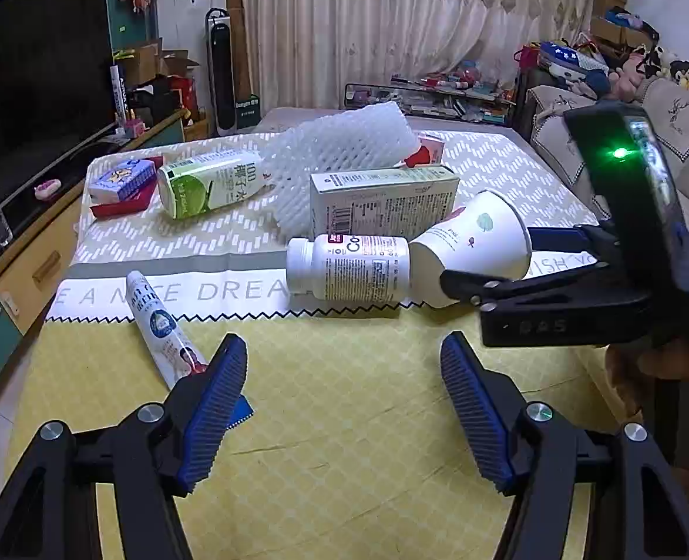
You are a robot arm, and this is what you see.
depth of point x=305, y=32
(in metres) Number only.
2.328
i need the depth for point x=260, y=303
(in metres) Number only.
0.264
Is the gap between the camera and point x=267, y=137 smaller than 0.2 metres?
nope
